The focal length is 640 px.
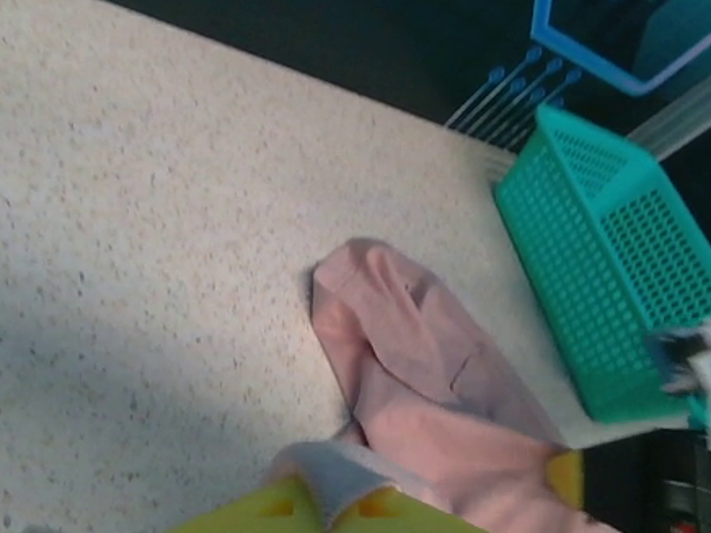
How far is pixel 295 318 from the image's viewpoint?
0.451 meters

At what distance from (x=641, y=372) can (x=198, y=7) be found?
494 mm

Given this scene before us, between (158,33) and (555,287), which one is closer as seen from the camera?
(158,33)

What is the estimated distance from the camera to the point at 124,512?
1.014 feet

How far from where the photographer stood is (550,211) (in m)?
0.653

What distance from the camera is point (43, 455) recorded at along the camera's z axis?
0.300 meters

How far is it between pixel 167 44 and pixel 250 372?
0.296 m

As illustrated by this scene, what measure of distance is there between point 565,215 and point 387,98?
22.2 cm

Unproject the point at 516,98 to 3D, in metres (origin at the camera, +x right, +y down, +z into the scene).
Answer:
(0.184, -0.193, 0.744)

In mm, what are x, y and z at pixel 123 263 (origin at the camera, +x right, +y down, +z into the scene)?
(-145, -2, 387)

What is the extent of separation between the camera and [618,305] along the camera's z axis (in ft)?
1.904

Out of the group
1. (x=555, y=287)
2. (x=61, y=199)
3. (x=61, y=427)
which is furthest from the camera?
(x=555, y=287)

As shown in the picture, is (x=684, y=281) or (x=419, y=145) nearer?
(x=419, y=145)

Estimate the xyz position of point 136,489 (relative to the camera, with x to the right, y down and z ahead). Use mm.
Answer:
(-113, 116, 319)

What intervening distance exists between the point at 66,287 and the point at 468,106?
0.518m

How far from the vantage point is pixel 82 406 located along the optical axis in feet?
1.065

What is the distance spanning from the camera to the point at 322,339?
45.5cm

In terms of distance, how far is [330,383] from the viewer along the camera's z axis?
1.439ft

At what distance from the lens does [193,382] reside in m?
0.373

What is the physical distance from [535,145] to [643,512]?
1.318ft

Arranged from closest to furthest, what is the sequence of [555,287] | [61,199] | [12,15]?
1. [61,199]
2. [12,15]
3. [555,287]

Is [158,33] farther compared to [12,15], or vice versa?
[158,33]

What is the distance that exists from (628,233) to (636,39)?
0.236 meters
